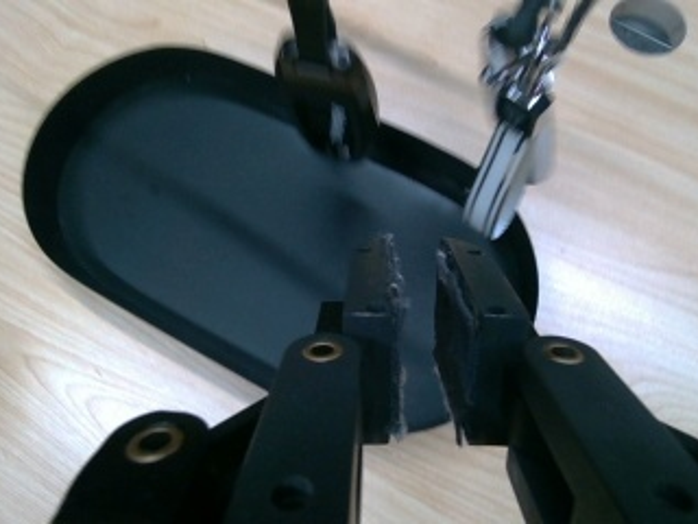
1. Need depth of the key fob located at x=330, y=92 from the camera. Give it in meters. Just the number.
0.18
2. Pixel x=624, y=300 — depth in meters? Just the number.
0.25
3. depth from camera for pixel x=681, y=68
Give it in meters. Just the number.
0.29
4. Range to pixel x=110, y=429 in meters? Just the number.
0.26
5. For the log: distance between the key fob located at x=330, y=92 and pixel x=105, y=374 in meters? Just the number.
0.20
6. Which is closer to the camera if you compare pixel x=105, y=374 and pixel x=480, y=27?
pixel x=105, y=374
7. I need the actual distance from pixel x=110, y=429 to pixel x=66, y=180, not the on-screen one. Give it in meters. Just the number.
0.15
8. i need the depth for pixel x=175, y=271
Give it in meters. Just the number.
0.28
